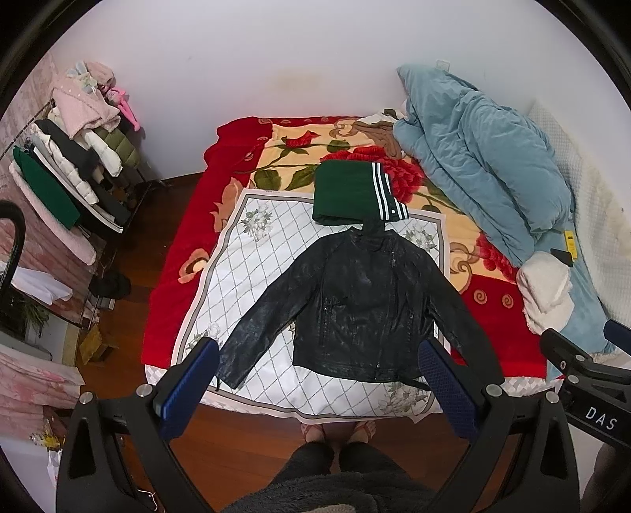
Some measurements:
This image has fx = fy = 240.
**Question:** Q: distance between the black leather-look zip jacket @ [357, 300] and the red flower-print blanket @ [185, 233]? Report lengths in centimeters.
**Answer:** Roughly 72.8 cm in a straight line.

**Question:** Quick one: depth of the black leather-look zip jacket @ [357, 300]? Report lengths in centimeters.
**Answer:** It's 72.5 cm away.

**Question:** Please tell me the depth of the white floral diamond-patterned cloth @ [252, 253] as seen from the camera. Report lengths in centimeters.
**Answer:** 84.6 cm or so.

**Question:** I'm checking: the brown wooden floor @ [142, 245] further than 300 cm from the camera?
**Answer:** nope

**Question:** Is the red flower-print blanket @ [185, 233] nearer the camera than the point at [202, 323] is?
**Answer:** nope

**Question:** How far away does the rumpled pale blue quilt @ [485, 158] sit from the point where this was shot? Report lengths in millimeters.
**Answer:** I'd estimate 709 mm.

